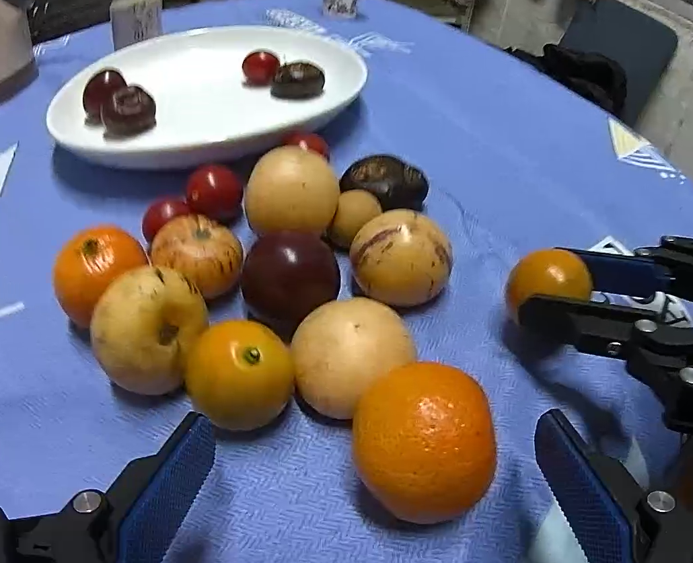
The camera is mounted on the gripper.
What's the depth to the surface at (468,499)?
9.8 cm
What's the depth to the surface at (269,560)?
10.7 cm
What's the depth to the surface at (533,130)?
32.8 cm
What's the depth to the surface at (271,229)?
17.3 cm
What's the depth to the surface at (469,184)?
25.4 cm
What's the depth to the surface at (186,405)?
14.3 cm
